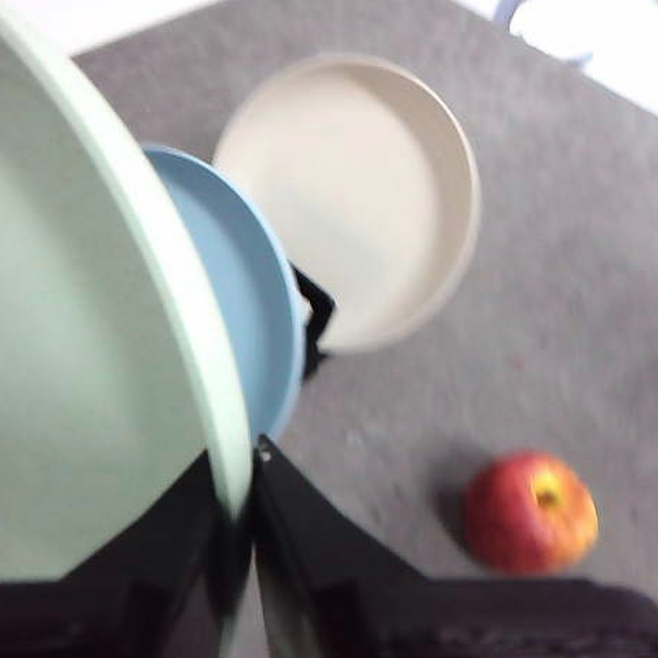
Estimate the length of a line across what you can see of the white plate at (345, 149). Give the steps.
Real size ≈ 19.3 cm
Edge pixels: (291, 68), (435, 310)
Apparent size = √((435 - 291)² + (310 - 68)²) = 282 px
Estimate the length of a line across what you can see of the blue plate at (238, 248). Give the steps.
Real size ≈ 13.3 cm
Edge pixels: (199, 160), (292, 409)
Apparent size = √((292 - 199)² + (409 - 160)²) = 266 px
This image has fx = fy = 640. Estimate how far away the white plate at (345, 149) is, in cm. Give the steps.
Distance from the camera = focal length · real size / apparent size = 640 · 19.3 / 282 = 43.8 cm
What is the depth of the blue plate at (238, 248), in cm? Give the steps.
Distance from the camera = focal length · real size / apparent size = 640 · 13.3 / 266 = 32.0 cm
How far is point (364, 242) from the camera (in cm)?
44.9
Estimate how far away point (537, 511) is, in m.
0.37
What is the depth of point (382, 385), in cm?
47.8
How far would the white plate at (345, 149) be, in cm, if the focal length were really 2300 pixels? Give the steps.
Distance from the camera = focal length · real size / apparent size = 2300 · 19.3 / 282 = 157.4 cm
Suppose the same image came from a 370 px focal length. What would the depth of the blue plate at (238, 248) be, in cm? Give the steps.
Distance from the camera = focal length · real size / apparent size = 370 · 13.3 / 266 = 18.5 cm
